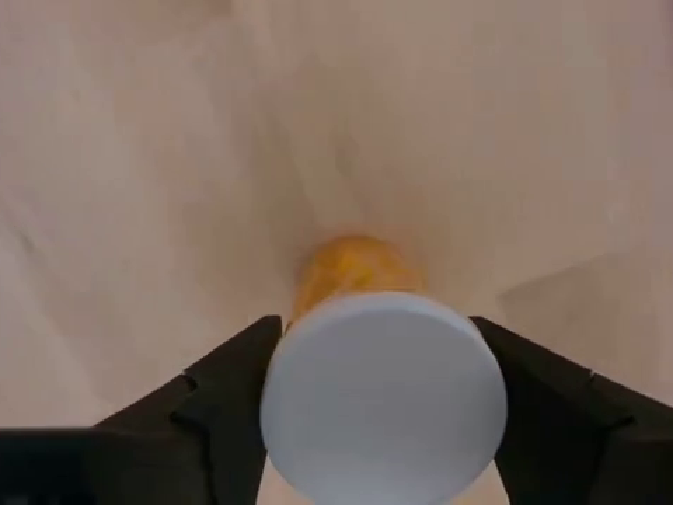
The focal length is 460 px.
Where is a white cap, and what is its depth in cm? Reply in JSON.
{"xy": [383, 408], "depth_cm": 7.8}
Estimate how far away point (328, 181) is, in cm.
13.3
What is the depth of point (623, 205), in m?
0.135
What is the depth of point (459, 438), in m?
0.079
